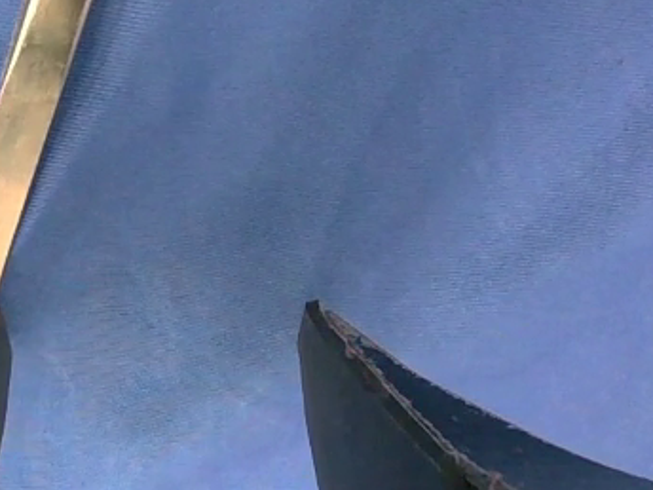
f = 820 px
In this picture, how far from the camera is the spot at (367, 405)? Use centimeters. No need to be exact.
Around 11 centimeters.

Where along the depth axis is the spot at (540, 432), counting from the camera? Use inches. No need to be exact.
Around 8 inches.

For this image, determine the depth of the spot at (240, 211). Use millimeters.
Around 150 millimeters.

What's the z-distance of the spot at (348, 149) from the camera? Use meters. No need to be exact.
Around 0.15 meters.

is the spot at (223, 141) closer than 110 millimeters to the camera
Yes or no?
No.

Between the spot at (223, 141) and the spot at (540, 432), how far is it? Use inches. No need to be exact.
Around 4 inches.

